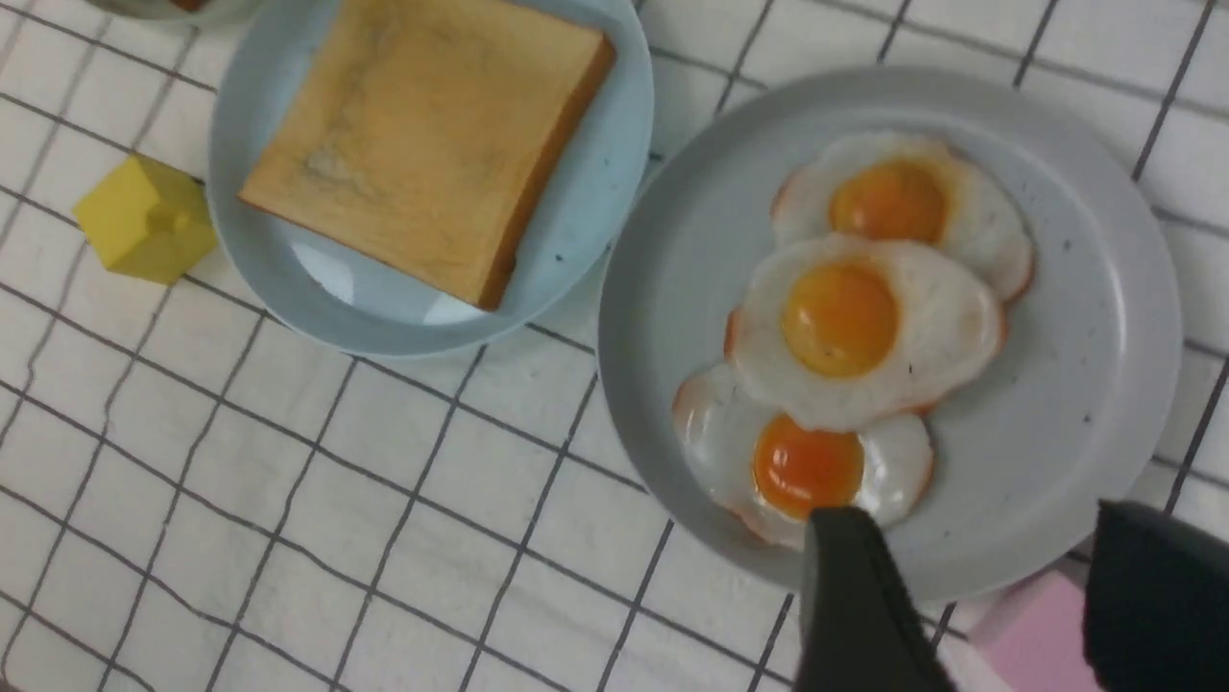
If a crop mistakenly cut the part of the grey plate located at (x=1048, y=431) out of the photo, which half was removed, left or right?
(a) right (b) left
(a)
Which vertical edge of the picture, right or left, is nearest to the grey plate located at (x=1048, y=431)?
(a) left (b) right
(b)
Which direction would be a mistaken instruction for sliding from the fried egg located at (x=885, y=188) over to the yellow block located at (x=142, y=214) in this image, right or left?
(a) left (b) right
(b)
For someone behind the camera facing the same way, is the fried egg located at (x=885, y=188) on their left-hand side?
(a) no (b) yes
(a)
